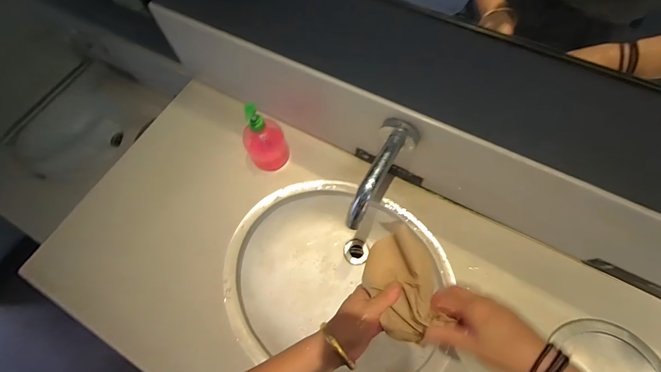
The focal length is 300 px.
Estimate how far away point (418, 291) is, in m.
0.35
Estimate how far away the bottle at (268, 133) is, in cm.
60.9
